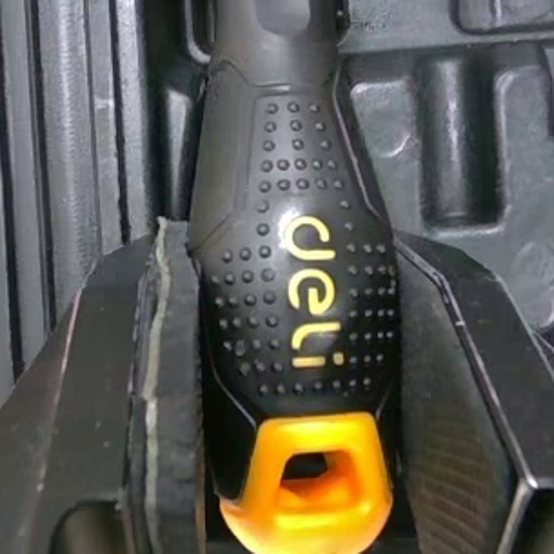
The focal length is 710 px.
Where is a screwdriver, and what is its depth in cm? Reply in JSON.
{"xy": [289, 273], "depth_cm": 7.8}
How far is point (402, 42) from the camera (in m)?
0.117
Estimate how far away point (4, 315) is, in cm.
10.9
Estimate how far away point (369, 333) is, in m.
0.079
